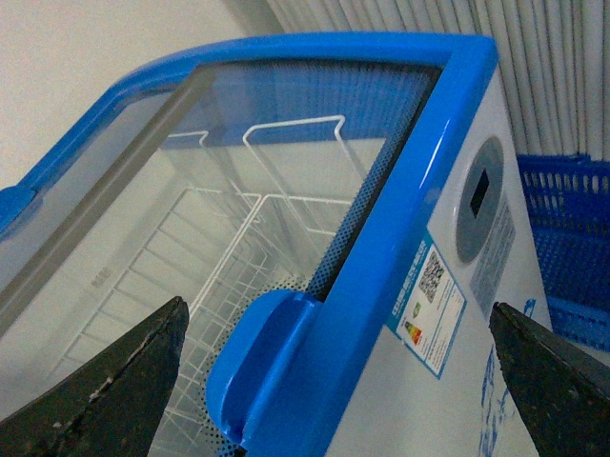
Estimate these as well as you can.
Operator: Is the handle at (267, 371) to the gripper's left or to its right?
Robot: left
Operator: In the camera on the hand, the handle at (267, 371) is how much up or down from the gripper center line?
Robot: 7.9 centimetres down
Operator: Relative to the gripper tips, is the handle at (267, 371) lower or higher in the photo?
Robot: lower
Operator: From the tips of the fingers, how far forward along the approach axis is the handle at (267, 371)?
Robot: 4.7 centimetres
